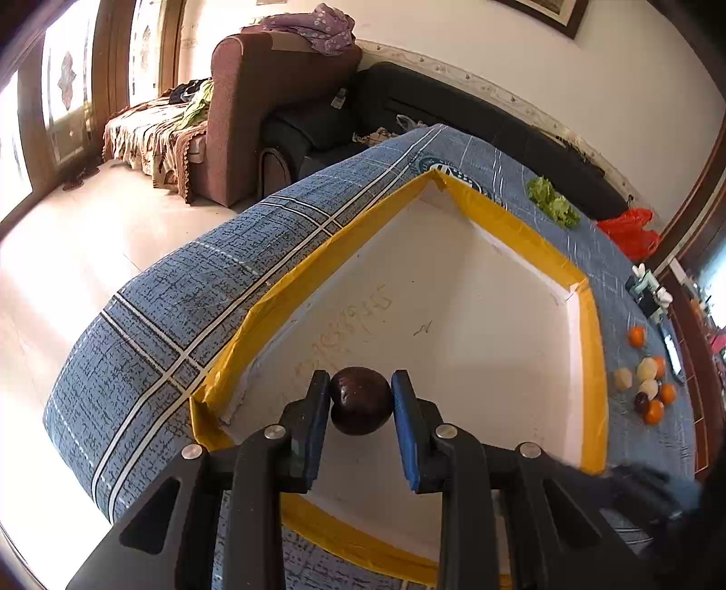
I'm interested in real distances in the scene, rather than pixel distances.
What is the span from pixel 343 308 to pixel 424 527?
14.0 centimetres

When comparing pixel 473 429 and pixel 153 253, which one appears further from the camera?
pixel 153 253

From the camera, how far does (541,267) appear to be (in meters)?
0.28

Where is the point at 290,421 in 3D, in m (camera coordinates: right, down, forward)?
(-0.023, 0.038, 0.083)

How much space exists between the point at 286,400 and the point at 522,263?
11.40 inches

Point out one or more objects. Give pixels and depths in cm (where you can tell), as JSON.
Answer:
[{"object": "blue plaid cloth", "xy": [204, 282], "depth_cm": 15.2}, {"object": "brown sofa", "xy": [254, 114], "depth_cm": 96.1}, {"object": "dark purple round fruit", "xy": [361, 402], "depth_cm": 10.5}, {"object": "red bag", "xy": [631, 229]}]

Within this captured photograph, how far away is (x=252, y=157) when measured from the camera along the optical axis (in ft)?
3.82

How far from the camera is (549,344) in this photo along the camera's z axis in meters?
0.22

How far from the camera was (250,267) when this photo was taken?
0.17 metres

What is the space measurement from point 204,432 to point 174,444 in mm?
36

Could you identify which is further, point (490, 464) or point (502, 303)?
point (502, 303)

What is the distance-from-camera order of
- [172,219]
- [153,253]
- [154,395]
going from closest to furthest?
[154,395] → [153,253] → [172,219]

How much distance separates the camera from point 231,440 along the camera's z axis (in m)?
0.10

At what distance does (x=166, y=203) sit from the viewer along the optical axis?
123.9cm

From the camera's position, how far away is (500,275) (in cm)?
25.7

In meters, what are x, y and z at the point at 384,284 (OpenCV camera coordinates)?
(0.017, -0.014, 0.200)

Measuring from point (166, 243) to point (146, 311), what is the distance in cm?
129.4

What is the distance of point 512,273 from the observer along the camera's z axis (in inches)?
10.48
